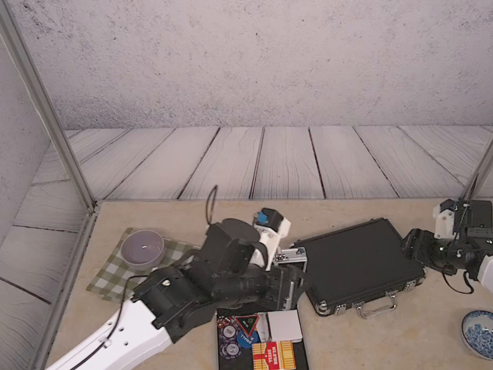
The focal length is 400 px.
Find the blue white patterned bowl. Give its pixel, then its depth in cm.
(482, 334), 93.4 cm
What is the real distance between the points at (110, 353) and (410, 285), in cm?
77.2
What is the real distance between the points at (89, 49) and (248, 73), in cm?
37.1
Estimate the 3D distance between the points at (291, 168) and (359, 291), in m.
0.426
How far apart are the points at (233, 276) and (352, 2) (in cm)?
67.4
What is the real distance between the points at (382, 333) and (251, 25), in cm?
76.6
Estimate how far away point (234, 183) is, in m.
1.223
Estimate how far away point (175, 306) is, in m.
0.472
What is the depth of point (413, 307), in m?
0.992
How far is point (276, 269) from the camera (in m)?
0.592
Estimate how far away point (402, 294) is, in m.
1.006
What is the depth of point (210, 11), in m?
0.860
